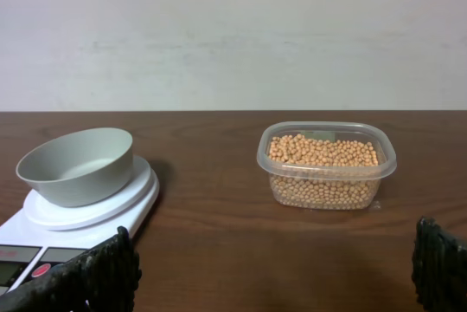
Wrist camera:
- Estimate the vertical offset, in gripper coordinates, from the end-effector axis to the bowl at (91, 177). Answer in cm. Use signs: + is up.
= -7.1
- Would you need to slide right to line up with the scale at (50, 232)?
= nope
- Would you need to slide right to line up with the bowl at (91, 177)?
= nope
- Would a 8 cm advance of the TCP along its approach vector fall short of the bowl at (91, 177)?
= yep
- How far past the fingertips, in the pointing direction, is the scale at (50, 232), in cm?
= 16.7
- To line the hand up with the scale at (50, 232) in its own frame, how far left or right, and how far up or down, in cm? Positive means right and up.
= (-23.9, -13.3)
